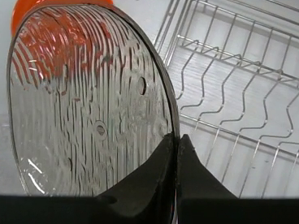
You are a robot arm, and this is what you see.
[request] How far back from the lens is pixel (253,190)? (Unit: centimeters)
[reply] Close to 45.9 cm.
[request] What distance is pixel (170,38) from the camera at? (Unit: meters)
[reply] That's 0.489 m.
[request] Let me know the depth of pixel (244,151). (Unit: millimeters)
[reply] Roughly 465 mm.
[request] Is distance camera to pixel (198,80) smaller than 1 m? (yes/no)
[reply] yes
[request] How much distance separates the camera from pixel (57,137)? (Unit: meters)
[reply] Somewhere near 0.215 m.
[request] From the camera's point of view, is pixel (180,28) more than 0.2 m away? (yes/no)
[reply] yes
